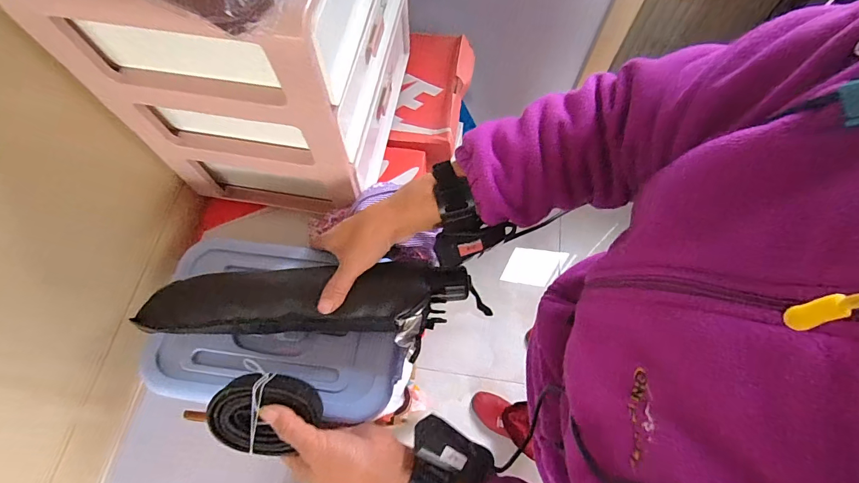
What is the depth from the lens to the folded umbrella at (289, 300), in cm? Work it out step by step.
Edge pixels: (133, 316), (482, 300)
Real span across the line of sight ≈ 37.3 cm
Span in the image = √((482 − 133)² + (316 − 300)²) = 349 px
Focal length ≈ 410 px
Distance from the camera = focal length × real span / span in the image = 410 × 37.3 / 349 = 43.8 cm
